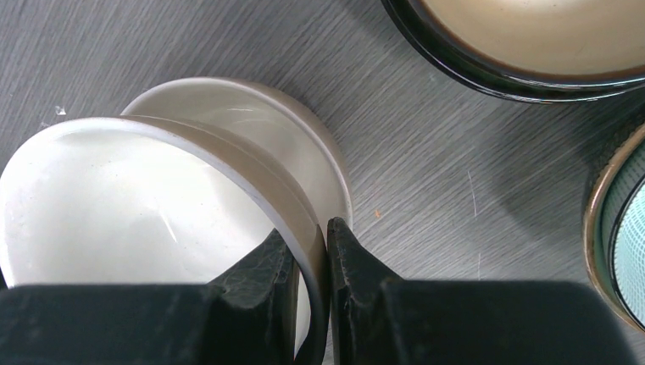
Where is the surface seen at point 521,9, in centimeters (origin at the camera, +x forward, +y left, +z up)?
(13.8, -7.6, 6.6)

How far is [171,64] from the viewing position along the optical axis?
205 millimetres

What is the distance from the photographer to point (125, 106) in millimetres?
221

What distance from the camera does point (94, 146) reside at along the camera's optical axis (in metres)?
0.118

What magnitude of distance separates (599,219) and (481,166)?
71 mm

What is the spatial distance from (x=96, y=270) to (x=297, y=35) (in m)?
0.141

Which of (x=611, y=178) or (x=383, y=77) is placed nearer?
(x=611, y=178)

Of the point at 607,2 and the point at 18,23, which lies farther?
the point at 18,23

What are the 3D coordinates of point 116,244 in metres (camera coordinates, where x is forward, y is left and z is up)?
(0.152, 0.086, -0.026)

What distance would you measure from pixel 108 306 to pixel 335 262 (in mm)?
73

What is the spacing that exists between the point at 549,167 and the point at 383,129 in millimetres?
87

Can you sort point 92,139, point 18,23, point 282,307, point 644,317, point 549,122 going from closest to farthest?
1. point 282,307
2. point 92,139
3. point 644,317
4. point 549,122
5. point 18,23

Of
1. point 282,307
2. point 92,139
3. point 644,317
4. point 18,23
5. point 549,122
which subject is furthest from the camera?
point 18,23

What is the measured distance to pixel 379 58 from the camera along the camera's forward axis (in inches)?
7.16

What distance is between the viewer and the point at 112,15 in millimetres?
200

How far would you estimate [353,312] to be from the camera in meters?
0.063

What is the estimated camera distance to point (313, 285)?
0.102m

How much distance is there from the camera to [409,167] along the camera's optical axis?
0.201m

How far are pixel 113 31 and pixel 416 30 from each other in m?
0.178

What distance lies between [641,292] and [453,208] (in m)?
0.087

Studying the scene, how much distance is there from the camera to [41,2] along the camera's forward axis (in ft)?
0.674

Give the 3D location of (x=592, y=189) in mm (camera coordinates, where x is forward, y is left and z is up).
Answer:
(128, -95, -2)

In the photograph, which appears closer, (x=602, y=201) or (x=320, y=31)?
(x=602, y=201)
